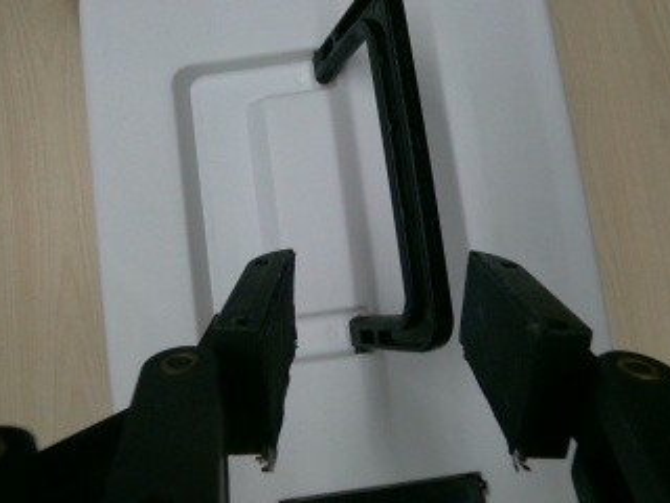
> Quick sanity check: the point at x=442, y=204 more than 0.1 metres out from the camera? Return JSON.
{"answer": true}
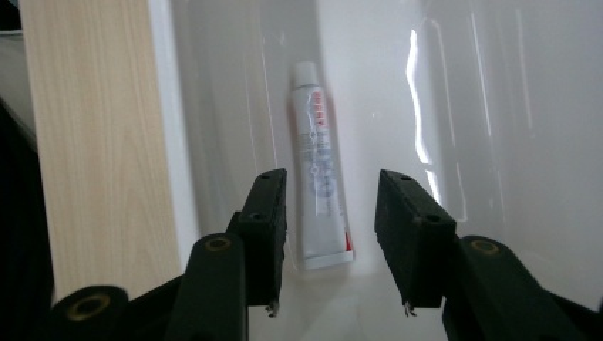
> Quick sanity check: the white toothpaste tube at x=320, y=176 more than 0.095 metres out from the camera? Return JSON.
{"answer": true}
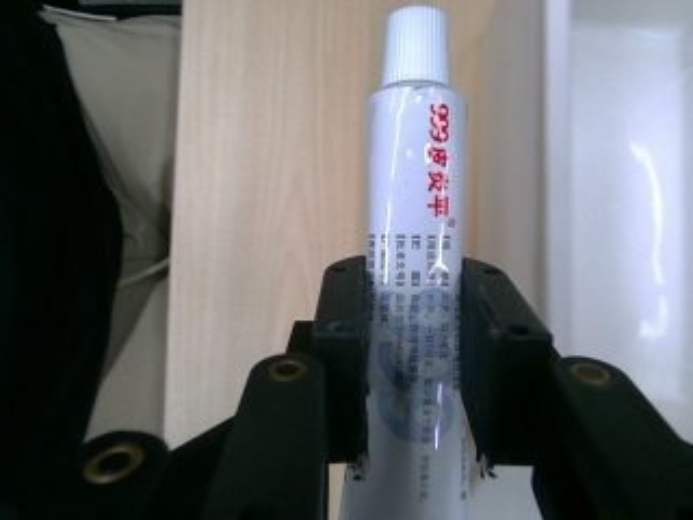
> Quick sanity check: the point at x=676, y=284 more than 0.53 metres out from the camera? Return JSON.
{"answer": false}
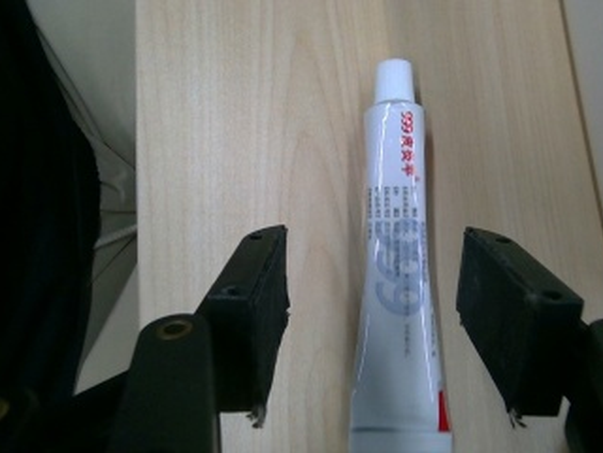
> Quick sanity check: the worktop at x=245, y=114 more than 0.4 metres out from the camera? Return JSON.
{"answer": false}
